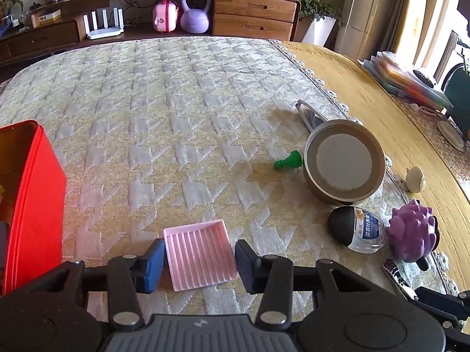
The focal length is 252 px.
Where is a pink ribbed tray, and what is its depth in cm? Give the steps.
Location: (199, 254)
Opposite edges: (194, 223), (205, 286)
Apparent span = sqrt((205 - 194)^2 + (286 - 223)^2) = 64 px
Actual span ≈ 4.1 cm
Depth = focal length * actual span / apparent span = 252 * 4.1 / 64 = 16.1 cm
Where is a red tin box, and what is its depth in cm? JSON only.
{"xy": [32, 196], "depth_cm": 13.2}
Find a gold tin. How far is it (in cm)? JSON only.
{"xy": [343, 162], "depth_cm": 19.0}
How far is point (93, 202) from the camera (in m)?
0.193
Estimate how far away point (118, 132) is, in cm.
24.8
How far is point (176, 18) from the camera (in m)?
1.283
